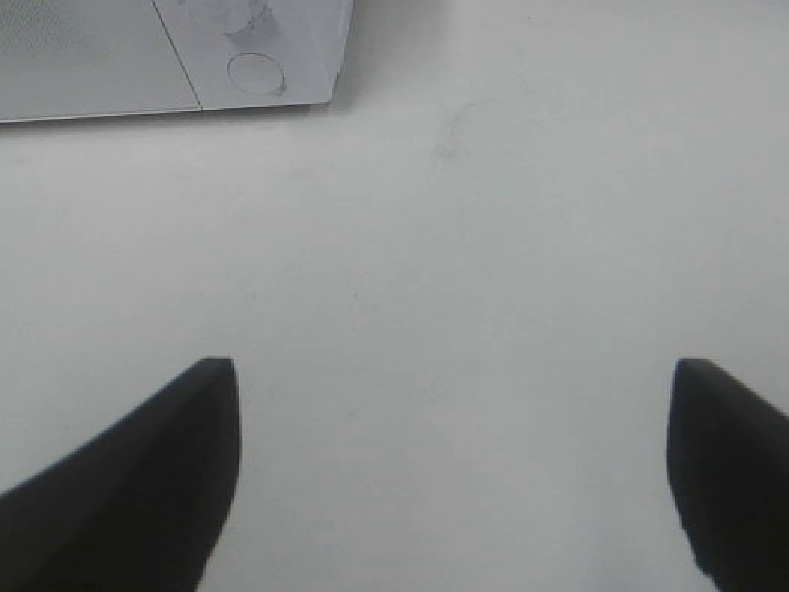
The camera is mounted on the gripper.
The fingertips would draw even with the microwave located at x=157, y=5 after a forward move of 38 centimeters.
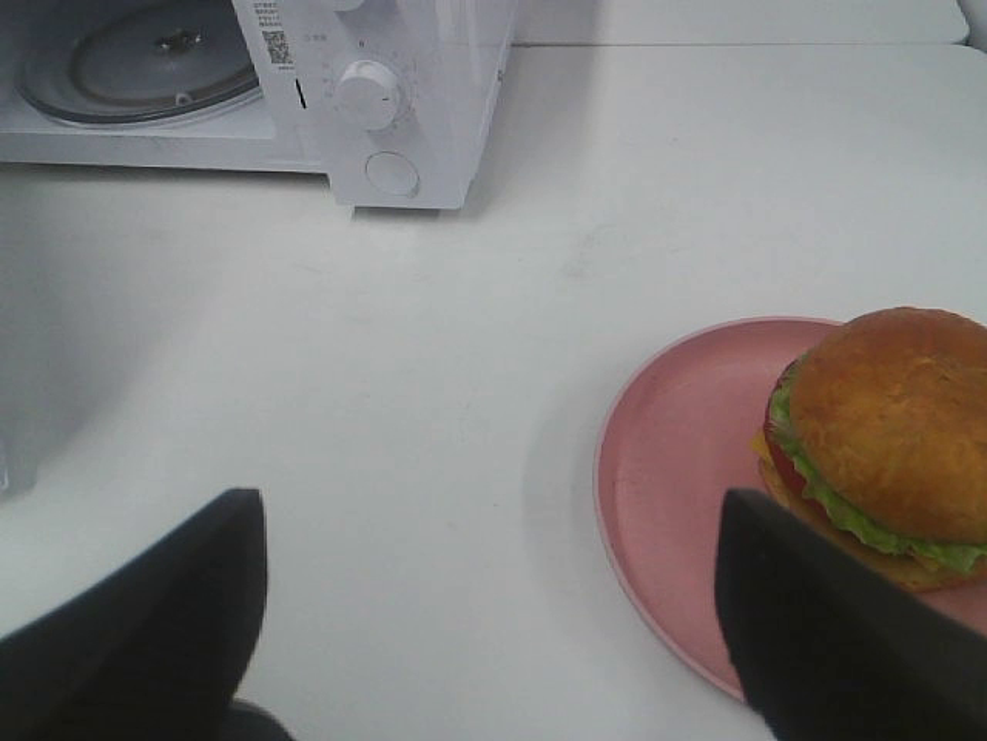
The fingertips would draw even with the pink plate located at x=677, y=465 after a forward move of 24 centimeters.
